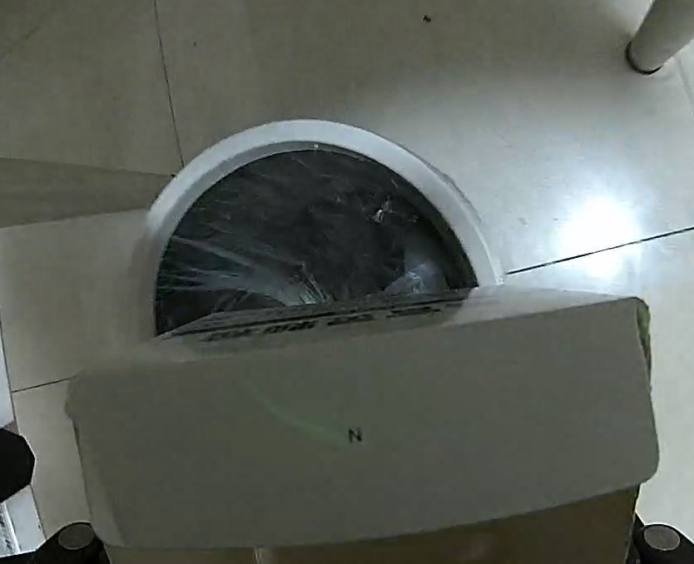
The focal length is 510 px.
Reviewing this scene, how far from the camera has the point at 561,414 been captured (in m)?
0.058

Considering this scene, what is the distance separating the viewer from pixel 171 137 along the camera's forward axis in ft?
1.926

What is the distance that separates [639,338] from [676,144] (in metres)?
0.478

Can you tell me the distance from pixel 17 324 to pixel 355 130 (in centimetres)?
72.7

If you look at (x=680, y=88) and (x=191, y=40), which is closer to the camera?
(x=680, y=88)

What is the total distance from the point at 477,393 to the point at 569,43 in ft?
1.643

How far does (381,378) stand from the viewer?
2.40 inches

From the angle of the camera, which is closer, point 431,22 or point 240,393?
point 240,393

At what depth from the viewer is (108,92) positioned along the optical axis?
2.018ft

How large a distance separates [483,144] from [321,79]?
187mm

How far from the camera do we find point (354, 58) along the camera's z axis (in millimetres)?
509

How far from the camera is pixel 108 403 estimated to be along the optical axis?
0.063 m

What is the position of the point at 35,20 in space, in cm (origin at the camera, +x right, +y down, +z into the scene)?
(-52.5, -44.0, 66.0)

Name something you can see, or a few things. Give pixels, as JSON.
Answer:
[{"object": "open grey-and-brown cardboard box", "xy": [373, 532]}]

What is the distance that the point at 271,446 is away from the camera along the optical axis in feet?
0.199

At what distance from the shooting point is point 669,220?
1.397 ft

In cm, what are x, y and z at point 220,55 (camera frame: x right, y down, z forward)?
(-15.2, -27.0, 55.7)

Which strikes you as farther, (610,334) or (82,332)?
(82,332)
